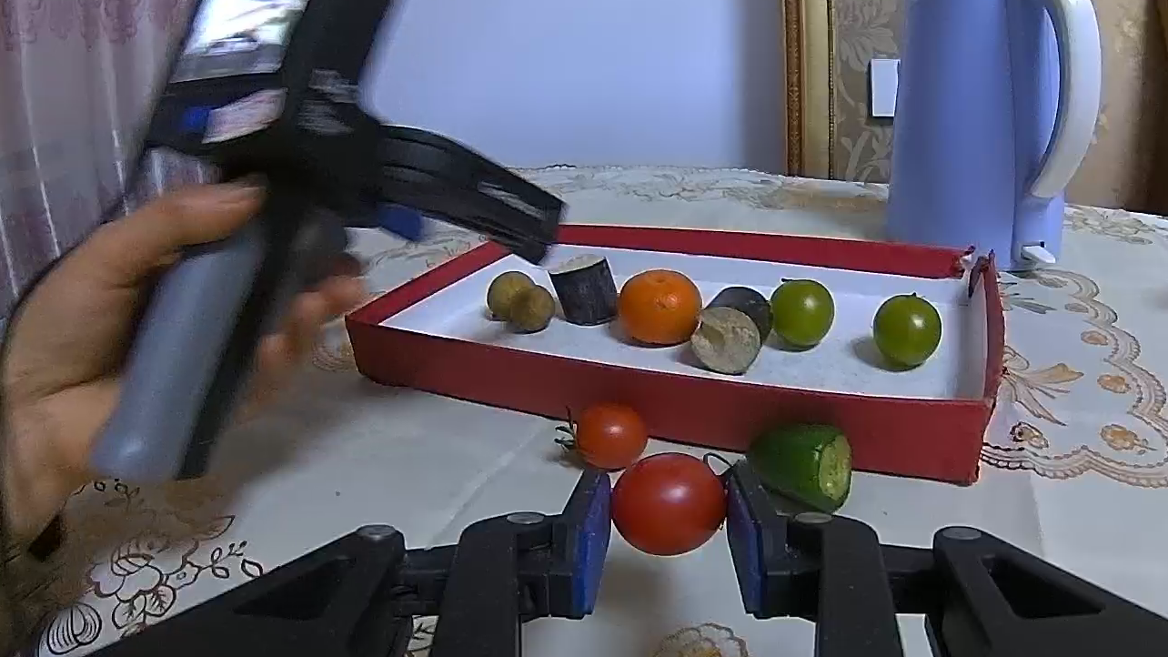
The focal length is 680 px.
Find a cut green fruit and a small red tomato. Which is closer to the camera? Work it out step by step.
Cut green fruit: at (803, 462), depth ≈ 22.1 cm
Small red tomato: at (667, 507), depth ≈ 12.9 cm
Compare the depths: 12.9 < 22.1
Closer: small red tomato
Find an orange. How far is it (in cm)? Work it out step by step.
Location: (657, 302)
Edge pixels: (659, 269), (659, 344)
Size in pixels = 344 − 269 = 75 px
Real size ≈ 3.9 cm
Depth = focal length × real size ÷ size in pixels = 680 × 3.9 ÷ 75 = 35.4 cm
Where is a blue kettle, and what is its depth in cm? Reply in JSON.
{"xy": [1001, 39], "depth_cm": 40.7}
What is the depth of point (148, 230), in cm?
15.8
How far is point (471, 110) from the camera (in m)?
1.179
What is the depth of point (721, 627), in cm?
18.2
